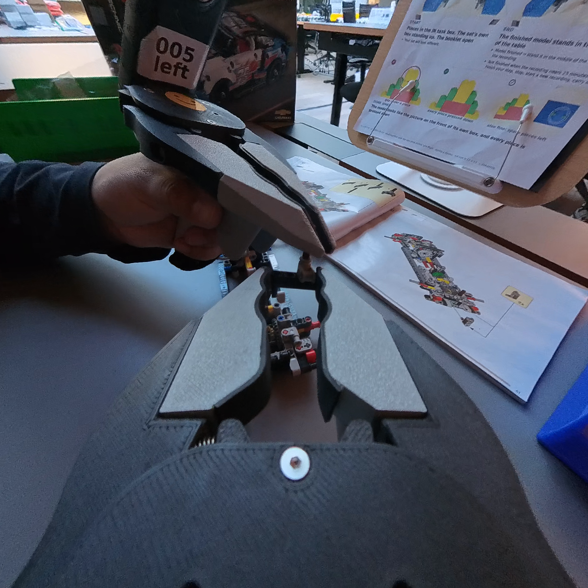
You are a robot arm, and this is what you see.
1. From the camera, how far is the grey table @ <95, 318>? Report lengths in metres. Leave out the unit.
0.259
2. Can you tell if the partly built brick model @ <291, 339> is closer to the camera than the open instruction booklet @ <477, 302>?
yep
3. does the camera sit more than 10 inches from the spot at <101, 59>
yep
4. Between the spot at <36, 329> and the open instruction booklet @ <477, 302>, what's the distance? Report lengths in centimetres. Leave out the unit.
47.0
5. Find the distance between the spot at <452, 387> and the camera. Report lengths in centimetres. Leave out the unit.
7.0
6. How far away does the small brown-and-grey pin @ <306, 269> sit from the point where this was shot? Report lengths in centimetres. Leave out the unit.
14.4
